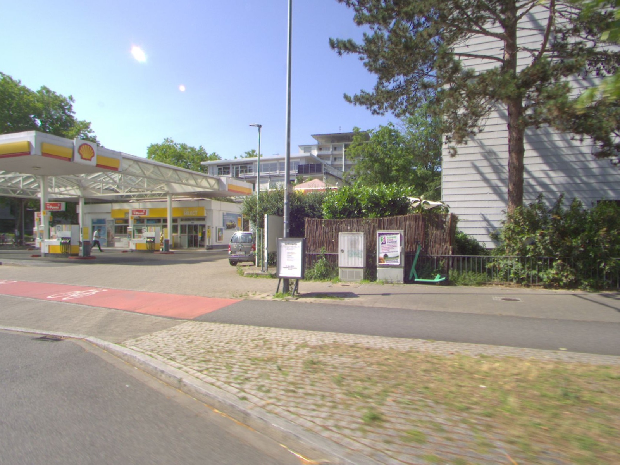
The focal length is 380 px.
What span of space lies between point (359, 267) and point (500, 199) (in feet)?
25.5

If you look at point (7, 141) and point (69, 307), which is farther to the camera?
point (7, 141)

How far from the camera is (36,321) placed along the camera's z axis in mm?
7147

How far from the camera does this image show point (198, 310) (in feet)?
25.8

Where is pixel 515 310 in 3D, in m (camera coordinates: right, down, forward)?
(3.94, 1.44, 7.15)

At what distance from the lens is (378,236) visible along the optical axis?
1071cm

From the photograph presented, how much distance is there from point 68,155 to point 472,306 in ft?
66.0

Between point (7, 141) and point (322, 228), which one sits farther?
point (7, 141)

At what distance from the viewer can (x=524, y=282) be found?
9738mm

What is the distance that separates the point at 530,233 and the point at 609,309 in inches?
136

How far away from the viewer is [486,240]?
15269 mm

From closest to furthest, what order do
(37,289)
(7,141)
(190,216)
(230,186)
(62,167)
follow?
(37,289)
(7,141)
(62,167)
(230,186)
(190,216)

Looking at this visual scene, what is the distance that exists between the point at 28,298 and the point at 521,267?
1249cm

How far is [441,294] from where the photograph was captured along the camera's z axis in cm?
890

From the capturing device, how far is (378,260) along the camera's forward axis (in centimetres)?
1069

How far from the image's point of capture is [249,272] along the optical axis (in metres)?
12.8

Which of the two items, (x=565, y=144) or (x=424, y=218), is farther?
(x=565, y=144)

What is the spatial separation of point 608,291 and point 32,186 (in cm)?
4111

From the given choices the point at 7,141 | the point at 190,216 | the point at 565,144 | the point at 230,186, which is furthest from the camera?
the point at 190,216

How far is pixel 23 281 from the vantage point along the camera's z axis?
40.3 feet

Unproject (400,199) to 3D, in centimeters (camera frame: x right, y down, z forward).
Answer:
(290, -101, 1208)

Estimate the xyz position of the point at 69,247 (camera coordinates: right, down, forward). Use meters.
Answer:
(-14.57, 0.90, 23.53)

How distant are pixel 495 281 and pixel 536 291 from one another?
43.2 inches
